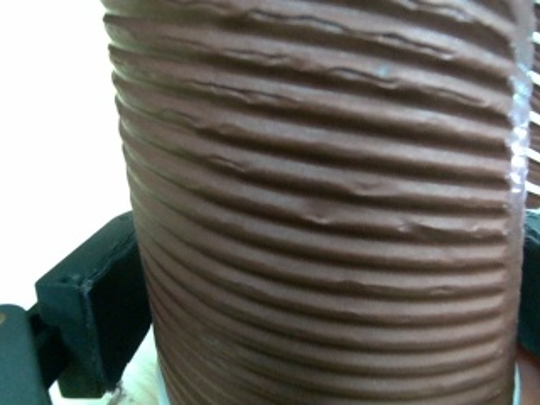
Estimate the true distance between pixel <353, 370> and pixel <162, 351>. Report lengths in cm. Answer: My estimate is 3.7 centimeters.
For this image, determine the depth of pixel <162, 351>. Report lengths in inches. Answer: I'd estimate 2.8 inches.
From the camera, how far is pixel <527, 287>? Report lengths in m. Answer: About 0.073 meters.
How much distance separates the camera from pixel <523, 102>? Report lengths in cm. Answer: About 4.9 centimeters.
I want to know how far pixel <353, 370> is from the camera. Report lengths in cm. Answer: It's about 5.2 centimeters away.
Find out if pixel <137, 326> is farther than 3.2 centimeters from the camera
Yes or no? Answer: yes
